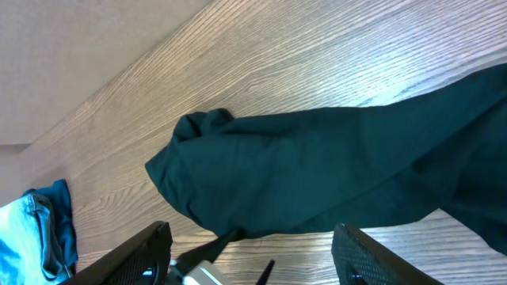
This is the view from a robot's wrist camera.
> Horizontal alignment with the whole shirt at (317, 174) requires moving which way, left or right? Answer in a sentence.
The lateral correction needed for the whole shirt at (317, 174) is to the right.
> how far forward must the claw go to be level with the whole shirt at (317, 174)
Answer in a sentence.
Ignoring sideways offset, the whole shirt at (317, 174) is ahead of the fingertips along the tool axis by 0.201 m.
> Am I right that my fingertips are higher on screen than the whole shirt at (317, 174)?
No.
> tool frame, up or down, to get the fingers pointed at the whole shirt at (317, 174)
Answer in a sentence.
In the gripper frame, pointing straight at the whole shirt at (317, 174) requires the gripper to move down.
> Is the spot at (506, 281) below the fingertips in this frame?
Yes.
